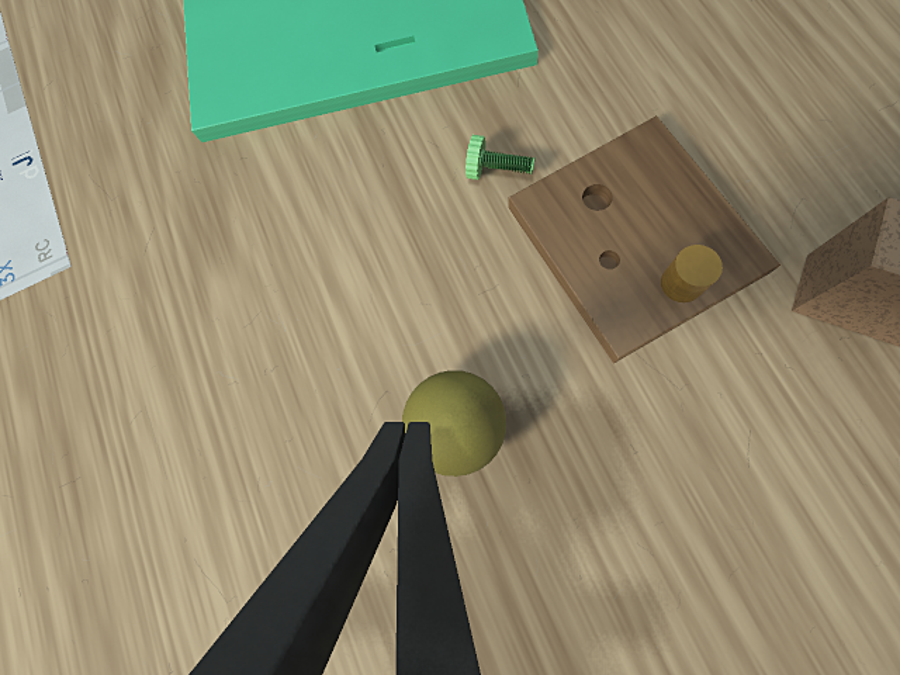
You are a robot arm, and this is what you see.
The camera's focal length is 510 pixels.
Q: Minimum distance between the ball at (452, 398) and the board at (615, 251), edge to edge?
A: About 5.1 cm.
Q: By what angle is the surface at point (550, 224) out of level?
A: About 0 degrees.
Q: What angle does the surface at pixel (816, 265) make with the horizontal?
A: About 90 degrees.
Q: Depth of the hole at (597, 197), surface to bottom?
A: About 0.9 cm.
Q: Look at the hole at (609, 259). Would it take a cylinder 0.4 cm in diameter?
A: Yes.
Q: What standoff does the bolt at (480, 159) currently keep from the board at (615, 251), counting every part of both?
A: About 0.5 cm.
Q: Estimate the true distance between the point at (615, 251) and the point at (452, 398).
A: About 9.9 cm.
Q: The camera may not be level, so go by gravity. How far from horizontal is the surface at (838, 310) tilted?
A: About 90 degrees.
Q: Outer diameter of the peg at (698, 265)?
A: About 1.7 cm.
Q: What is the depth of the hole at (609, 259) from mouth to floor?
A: About 0.6 cm.
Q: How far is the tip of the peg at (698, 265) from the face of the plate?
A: About 1.9 cm.
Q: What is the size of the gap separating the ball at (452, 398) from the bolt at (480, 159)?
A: About 9.3 cm.
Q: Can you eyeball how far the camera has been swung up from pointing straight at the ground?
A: About 16 degrees.
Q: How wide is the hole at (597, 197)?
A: About 1.3 cm.
